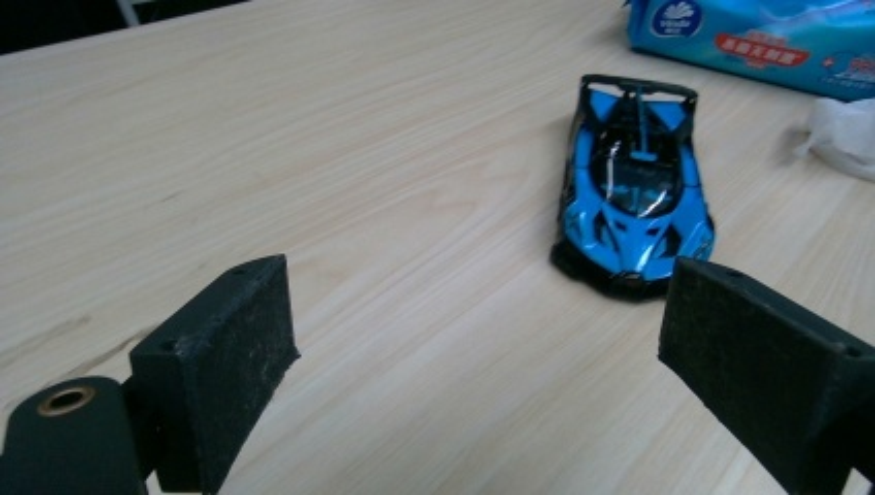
If a cursor that belongs on the blue toy car seen at (636, 221) sat on the wipe seen at (840, 141) instead, which way would it be off, left or right?
[A] right [B] left
Answer:
[A]
To stack the blue toy car seen at (636, 221) on top of the wipe seen at (840, 141), which way across the picture must the blue toy car seen at (636, 221) be moved, left or right?
[A] right [B] left
Answer:
[A]
